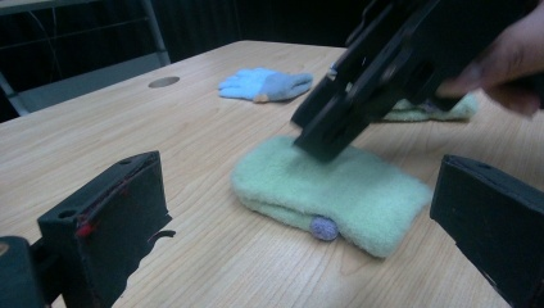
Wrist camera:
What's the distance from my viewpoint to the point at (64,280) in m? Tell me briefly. It's 0.061 m away.
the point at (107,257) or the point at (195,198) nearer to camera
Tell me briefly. The point at (107,257) sits closer.
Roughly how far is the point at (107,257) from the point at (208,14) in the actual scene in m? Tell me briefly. ~1.797 m
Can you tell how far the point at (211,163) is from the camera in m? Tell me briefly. It's roughly 0.236 m from the lens.
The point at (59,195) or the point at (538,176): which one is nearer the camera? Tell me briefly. The point at (538,176), by the look of it.
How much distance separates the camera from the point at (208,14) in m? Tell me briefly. Roughly 1.620 m from the viewpoint.
